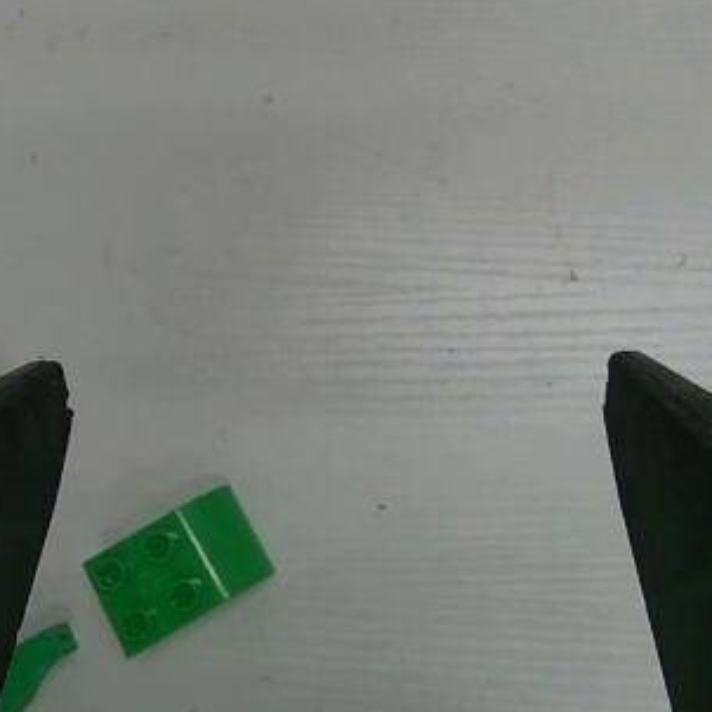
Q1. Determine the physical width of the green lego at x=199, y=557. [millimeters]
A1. 30

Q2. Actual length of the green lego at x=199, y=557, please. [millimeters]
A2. 48

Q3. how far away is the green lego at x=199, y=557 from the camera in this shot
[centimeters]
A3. 27.9

